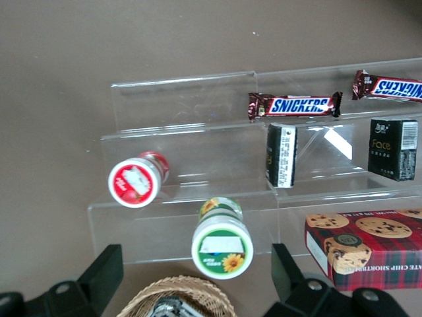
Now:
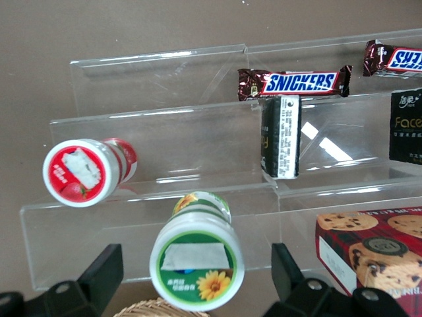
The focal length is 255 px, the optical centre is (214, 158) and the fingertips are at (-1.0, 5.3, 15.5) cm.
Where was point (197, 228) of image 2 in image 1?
[222, 227]
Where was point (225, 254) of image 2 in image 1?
[241, 244]
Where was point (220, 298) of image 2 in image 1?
[237, 271]
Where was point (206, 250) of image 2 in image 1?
[228, 241]
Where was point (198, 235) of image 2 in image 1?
[223, 231]
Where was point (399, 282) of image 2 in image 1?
[353, 263]
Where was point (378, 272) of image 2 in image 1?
[340, 256]
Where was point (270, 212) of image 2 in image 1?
[271, 208]
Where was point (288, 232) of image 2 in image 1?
[285, 225]
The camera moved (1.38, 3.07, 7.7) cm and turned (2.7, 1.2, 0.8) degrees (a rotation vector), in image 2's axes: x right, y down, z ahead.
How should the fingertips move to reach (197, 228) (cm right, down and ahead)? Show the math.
Match in image 1: (222, 227)
Lens distortion: small
Corrected for the turn = (222, 227) rotated by (-2.7, -1.2, -0.8) degrees = (218, 240)
Parallax in x = 218 - 197 = 21 px
Pixels from centre = 218 - 214 = 4 px
Depth = (focal length * move right - pixels from centre * move ahead) / parallax = (255 * 1.38 - 4 * 7.7) / 21 = (351.9 - 30.8) / 21 = 321.1 / 21 = 15.3 cm
Right of the camera = (x - centre x) * depth / focal length = (197 - 214) * 15.3 / 255 = -1.0 cm
Down from the camera = (y - centre y) * depth / focal length = (228 - 158) * 15.3 / 255 = 4.2 cm
From the fingertips = (right, down, depth) - fingertips = (-1.0, 4.2, 15.3) - (-1.0, 5.3, 15.5) = (0.0, -1.1, -0.2) cm
Would the fingertips close on that exact spot? maybe
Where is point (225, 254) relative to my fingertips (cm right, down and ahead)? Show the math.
Match in image 1: (241, 244)
Lens distortion: small
Corrected for the turn = (241, 244) rotated by (-2.7, -1.2, -0.8) degrees = (237, 257)
Parallax in x = 237 - 225 = 12 px
Pixels from centre = 237 - 214 = 23 px
Depth = (focal length * move right - pixels from centre * move ahead) / parallax = (255 * 1.38 - 23 * 7.7) / 12 = (351.9 - 177.1) / 12 = 174.8 / 12 = 14.6 cm
Right of the camera = (x - centre x) * depth / focal length = (225 - 214) * 14.6 / 255 = 0.6 cm
Down from the camera = (y - centre y) * depth / focal length = (254 - 158) * 14.6 / 255 = 5.5 cm
From the fingertips = (right, down, depth) - fingertips = (0.6, 5.5, 14.6) - (-1.0, 5.3, 15.5) = (1.6, 0.2, -0.9) cm
Would the fingertips close on that exact spot? yes
